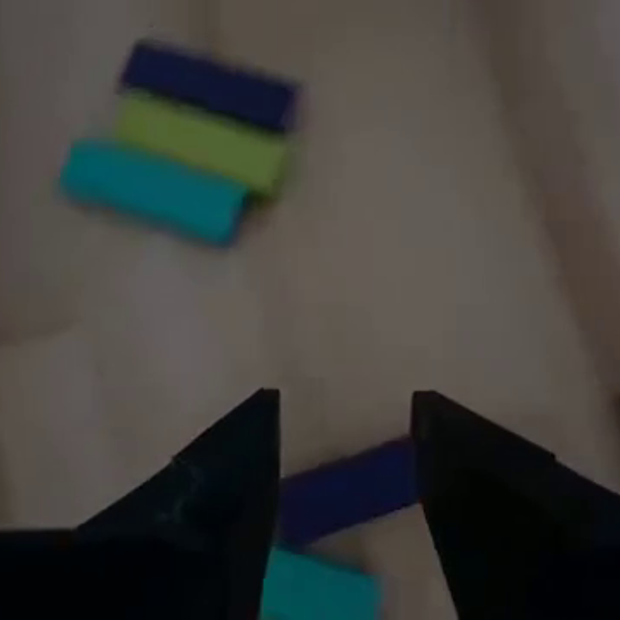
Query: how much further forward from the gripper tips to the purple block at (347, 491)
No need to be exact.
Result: 8 centimetres.
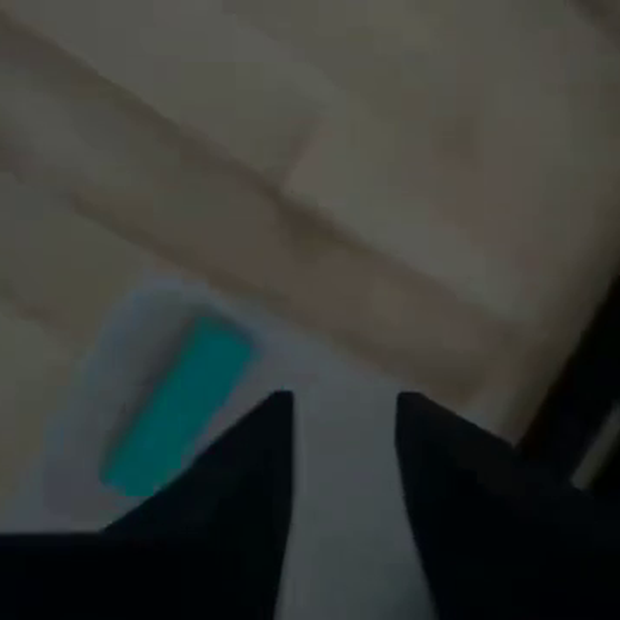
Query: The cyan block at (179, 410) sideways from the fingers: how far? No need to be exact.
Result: 6 centimetres left.
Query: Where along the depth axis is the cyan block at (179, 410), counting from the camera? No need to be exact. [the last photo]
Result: 23 centimetres.
